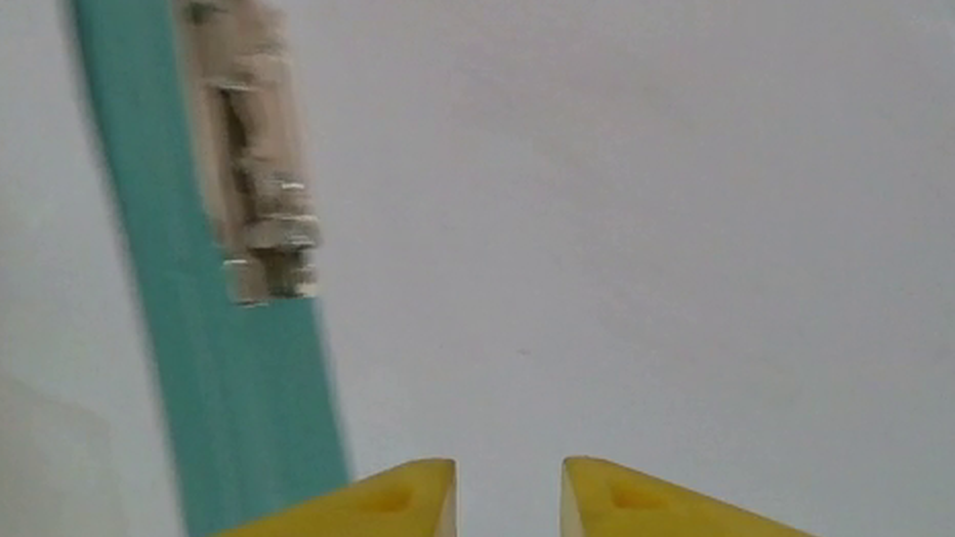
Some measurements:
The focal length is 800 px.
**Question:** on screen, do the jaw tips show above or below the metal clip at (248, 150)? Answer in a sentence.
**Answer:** The jaw tips appear below the metal clip at (248, 150) in the photo.

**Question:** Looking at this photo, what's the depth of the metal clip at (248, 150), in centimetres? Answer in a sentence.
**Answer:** The camera is separated from the metal clip at (248, 150) by 24.0cm.

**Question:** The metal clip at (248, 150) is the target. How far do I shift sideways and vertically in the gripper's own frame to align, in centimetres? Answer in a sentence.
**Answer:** The in-plane displacement from the gripper axis to the metal clip at (248, 150) amounts to 7.8cm to the left and 2.1cm down.

